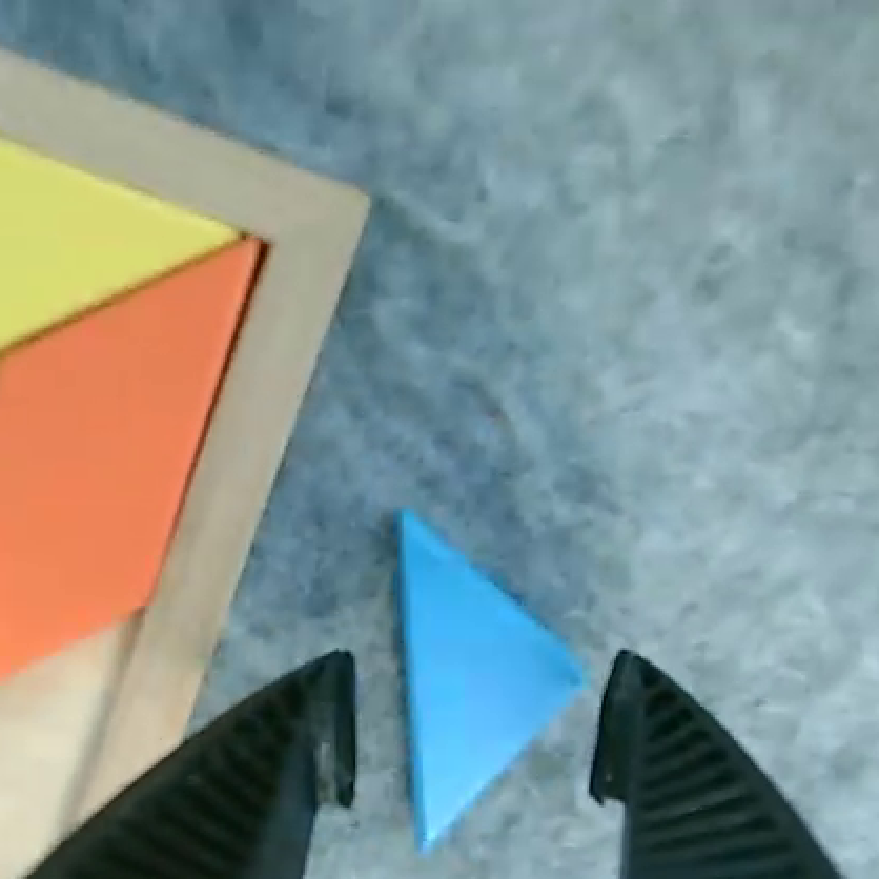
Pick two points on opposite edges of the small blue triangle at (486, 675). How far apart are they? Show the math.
Physical size ≈ 2.5 cm
Edges: (405, 682), (581, 668)
Apparent size = √((581 - 405)² + (682 - 668)²) = 177 px
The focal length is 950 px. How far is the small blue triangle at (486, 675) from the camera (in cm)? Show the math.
Depth = focal length · physical size / apparent size = 950 · 2.5 / 177 = 13.4 cm
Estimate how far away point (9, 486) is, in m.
0.12
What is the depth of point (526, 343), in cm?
13.0
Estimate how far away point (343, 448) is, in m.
0.13
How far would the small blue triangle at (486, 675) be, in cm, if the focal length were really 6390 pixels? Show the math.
Depth = focal length · physical size / apparent size = 6390 · 2.5 / 177 = 90.3 cm
